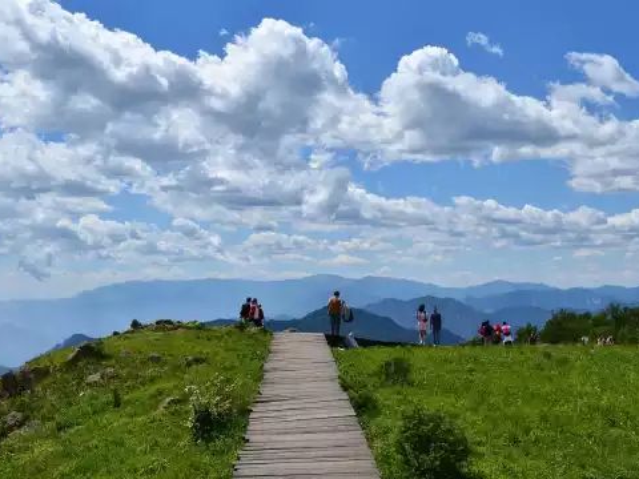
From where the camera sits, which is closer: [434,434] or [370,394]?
[434,434]

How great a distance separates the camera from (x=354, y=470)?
714 inches

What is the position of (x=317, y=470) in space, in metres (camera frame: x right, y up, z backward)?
(-0.05, -5.41, -18.05)

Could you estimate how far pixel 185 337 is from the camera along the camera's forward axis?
41.5 meters

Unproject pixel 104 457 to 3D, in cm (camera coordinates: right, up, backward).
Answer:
(-623, -631, -2224)

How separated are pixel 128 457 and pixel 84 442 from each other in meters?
3.72

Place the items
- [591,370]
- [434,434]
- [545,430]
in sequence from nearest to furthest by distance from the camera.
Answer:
[434,434], [545,430], [591,370]

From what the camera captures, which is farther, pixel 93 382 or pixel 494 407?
pixel 93 382

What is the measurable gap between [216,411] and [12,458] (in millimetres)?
8396

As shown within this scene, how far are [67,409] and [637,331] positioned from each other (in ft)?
130

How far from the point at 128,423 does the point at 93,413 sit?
4008 millimetres

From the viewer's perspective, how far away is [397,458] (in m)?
19.3

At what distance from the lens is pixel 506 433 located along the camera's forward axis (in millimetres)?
22880

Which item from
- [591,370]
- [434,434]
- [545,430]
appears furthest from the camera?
[591,370]

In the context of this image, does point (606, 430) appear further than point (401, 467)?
Yes

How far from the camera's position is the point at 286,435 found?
21.3 m

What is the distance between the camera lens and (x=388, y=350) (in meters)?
38.6

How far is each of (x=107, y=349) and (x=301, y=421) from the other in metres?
20.0

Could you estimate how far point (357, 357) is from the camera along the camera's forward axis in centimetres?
3632

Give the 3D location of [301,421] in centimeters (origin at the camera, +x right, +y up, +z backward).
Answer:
(-53, -536, -2271)

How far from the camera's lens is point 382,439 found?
69.1ft

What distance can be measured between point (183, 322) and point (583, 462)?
103 feet

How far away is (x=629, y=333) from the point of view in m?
54.2
